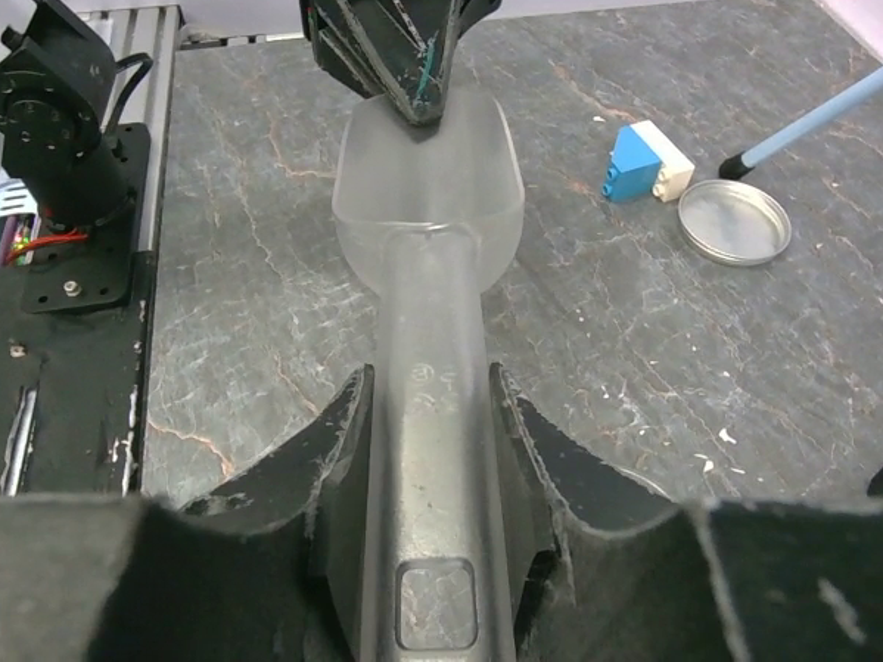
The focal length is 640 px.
If I'm looking through this camera, how far away is the blue-and-white block? In centimetres, please. Number only.
49.7
The round metal lid width? In centimetres, please. Number only.
8.6
